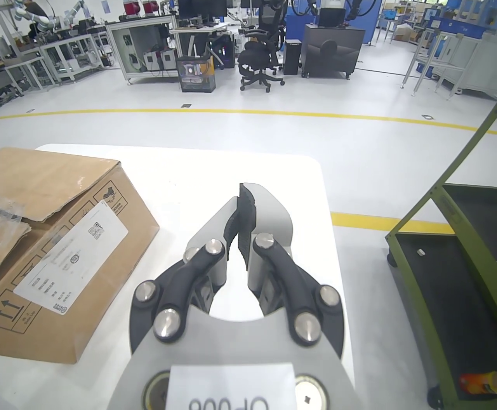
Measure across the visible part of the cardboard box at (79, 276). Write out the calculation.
Actual size ≈ 28.4 cm
Edge pixels: (79, 156), (79, 358)
Apparent size = 358 - 156 = 202 px
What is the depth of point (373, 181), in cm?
131.2
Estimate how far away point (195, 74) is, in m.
2.537
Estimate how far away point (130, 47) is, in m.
2.851
